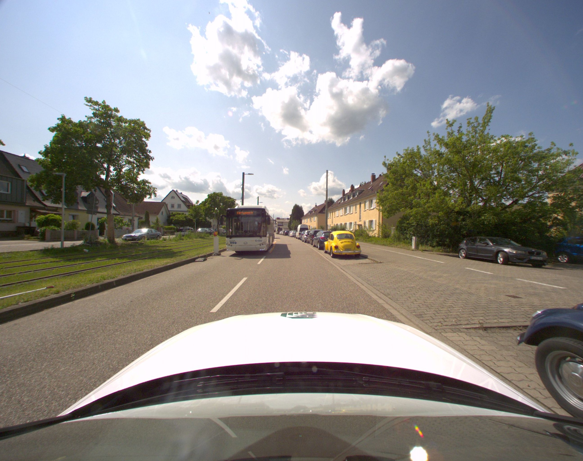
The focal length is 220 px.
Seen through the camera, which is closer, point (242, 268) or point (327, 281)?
point (327, 281)

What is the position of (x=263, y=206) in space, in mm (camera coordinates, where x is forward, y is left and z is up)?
(16478, 2411, 1672)

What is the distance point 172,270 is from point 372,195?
87.2 ft

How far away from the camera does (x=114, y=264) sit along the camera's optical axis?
9800 mm

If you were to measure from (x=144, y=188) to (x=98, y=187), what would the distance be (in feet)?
15.8

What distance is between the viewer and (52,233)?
2085 centimetres

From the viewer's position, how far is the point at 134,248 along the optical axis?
17.2 metres

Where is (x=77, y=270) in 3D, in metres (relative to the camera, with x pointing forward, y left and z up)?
(8.38, 8.39, -1.54)

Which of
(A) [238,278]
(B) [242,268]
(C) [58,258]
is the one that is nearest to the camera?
(A) [238,278]

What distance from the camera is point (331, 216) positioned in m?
50.4

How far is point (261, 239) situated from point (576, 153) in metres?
19.1

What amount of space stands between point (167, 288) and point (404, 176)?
18308 millimetres

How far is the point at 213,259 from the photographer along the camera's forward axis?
12263 millimetres

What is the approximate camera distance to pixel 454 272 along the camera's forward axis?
7479 millimetres

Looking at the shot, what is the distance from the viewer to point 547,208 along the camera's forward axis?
13275mm

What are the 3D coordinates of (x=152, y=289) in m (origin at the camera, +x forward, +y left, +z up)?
(5.86, 3.85, -1.61)

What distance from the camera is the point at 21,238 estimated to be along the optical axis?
69.3 feet

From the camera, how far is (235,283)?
21.5ft

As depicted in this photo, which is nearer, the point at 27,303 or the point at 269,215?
the point at 27,303

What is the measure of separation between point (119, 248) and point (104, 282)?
44.8ft

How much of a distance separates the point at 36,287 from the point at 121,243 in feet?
51.0

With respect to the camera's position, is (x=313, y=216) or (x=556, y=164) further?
(x=313, y=216)

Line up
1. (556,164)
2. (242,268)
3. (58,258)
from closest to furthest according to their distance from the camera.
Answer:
(242,268) → (58,258) → (556,164)
